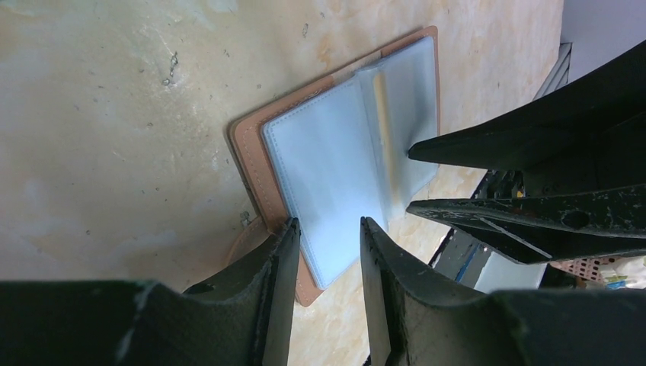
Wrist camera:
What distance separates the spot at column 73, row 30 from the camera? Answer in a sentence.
It's roughly 8.6 centimeters from the lens.

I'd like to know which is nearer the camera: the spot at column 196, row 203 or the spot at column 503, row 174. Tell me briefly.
Closer: the spot at column 196, row 203

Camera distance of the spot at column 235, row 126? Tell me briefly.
12.4 centimeters, roughly.

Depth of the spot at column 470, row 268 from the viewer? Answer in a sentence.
It's 36.9 centimeters away.

